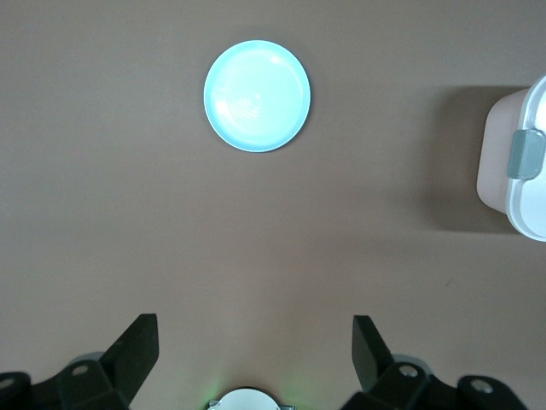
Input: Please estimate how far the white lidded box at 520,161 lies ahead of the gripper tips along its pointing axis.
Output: 280 mm.
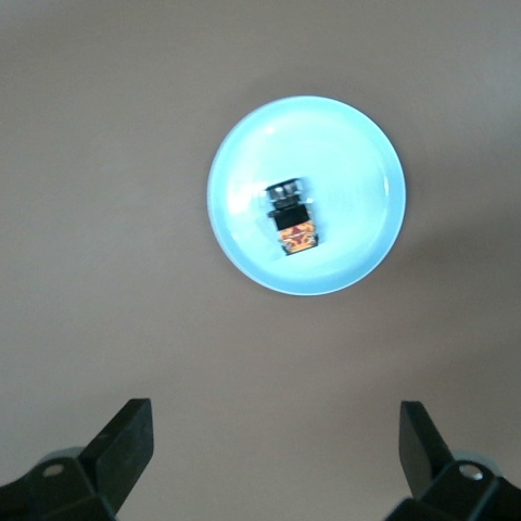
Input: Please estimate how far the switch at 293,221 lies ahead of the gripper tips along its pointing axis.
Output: 229 mm.
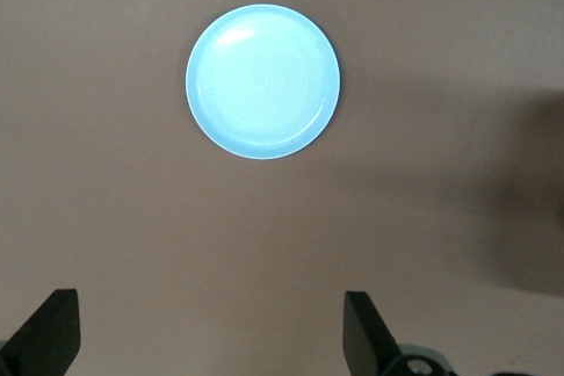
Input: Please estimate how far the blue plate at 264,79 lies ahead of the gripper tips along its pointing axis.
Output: 402 mm.
